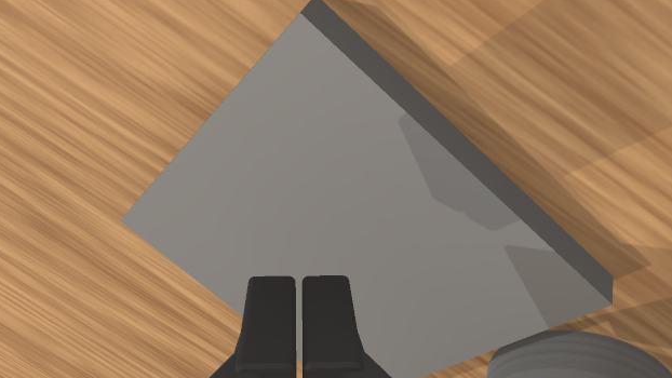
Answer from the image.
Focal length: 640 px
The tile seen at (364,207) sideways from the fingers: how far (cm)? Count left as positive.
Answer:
-1.3
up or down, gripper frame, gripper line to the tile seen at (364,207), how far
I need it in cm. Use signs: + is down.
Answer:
-1.7
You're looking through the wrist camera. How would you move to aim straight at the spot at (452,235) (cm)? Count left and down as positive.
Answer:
[-3.0, -1.3]
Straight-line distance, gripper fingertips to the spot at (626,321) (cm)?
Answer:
6.9
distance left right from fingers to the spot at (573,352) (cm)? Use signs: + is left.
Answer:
-5.7
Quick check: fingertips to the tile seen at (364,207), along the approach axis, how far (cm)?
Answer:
1.9
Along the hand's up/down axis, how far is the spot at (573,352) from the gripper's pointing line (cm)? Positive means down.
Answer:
1.5
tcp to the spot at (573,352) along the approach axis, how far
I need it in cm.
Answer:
1.5
